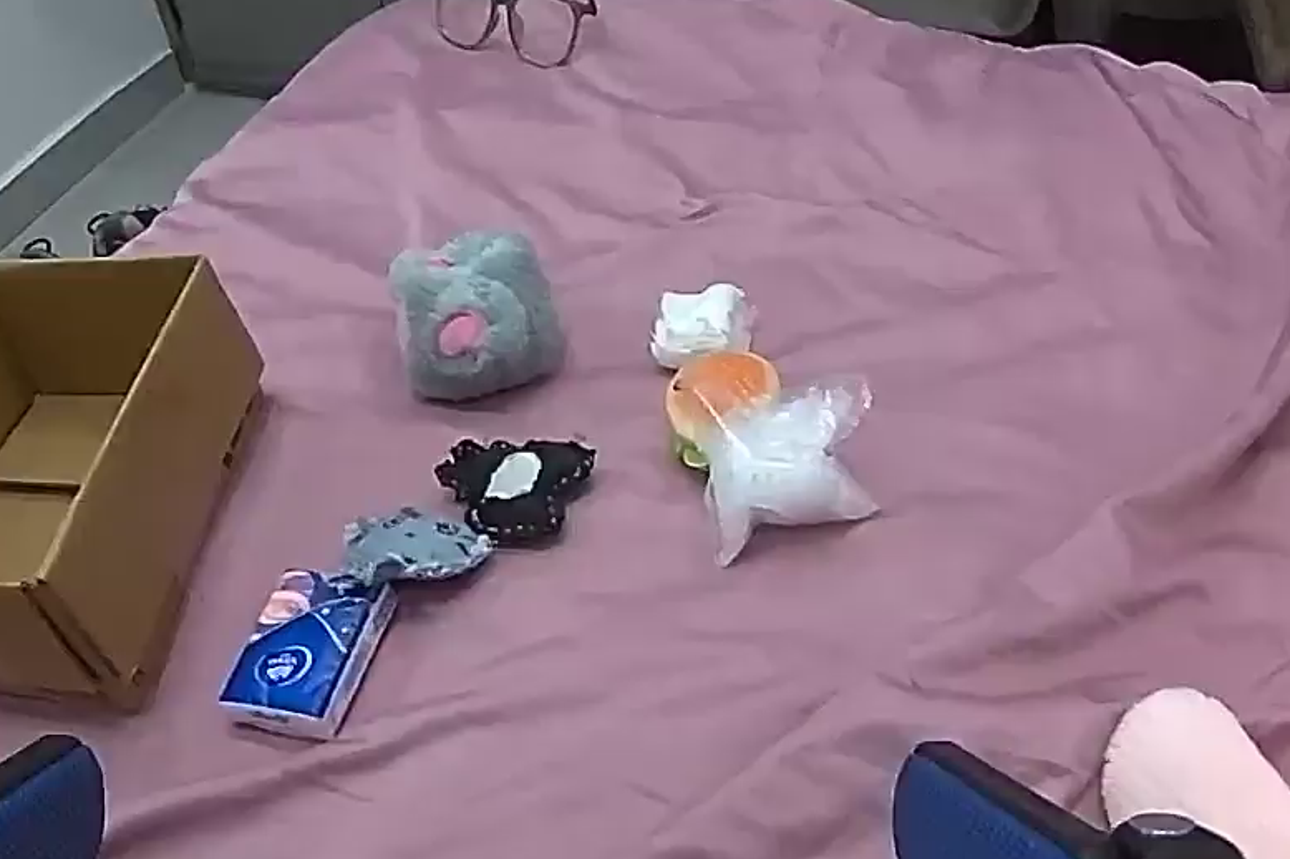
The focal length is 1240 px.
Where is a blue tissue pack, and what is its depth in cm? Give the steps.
Pixel: (305, 660)
Endpoints: (271, 730), (343, 575)
Size in the image = √((343 - 271)² + (730 - 575)²) = 171 px
True size ≈ 7.2 cm
Depth = focal length × true size / size in the image = 1240 × 7.2 / 171 = 52.2 cm
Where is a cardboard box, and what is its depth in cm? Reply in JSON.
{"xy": [10, 518], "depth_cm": 61.1}
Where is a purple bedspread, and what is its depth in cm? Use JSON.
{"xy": [1171, 339], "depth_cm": 52.0}
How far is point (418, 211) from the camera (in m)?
0.724
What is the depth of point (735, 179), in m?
0.679
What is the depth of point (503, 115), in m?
0.768
